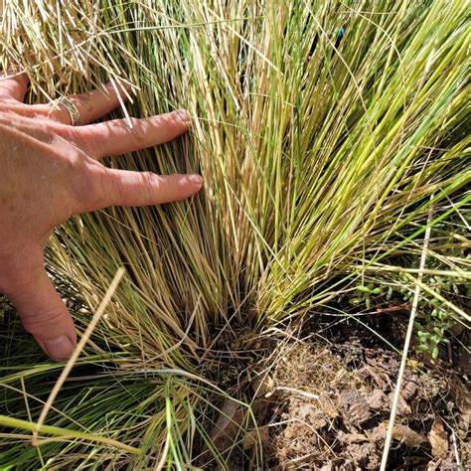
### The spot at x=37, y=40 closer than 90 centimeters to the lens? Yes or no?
Yes

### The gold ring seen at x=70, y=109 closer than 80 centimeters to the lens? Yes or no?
Yes

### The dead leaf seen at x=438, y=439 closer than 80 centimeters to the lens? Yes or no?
Yes

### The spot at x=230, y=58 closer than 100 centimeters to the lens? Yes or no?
Yes

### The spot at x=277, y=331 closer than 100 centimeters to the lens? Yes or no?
Yes

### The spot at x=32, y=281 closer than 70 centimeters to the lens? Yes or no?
Yes

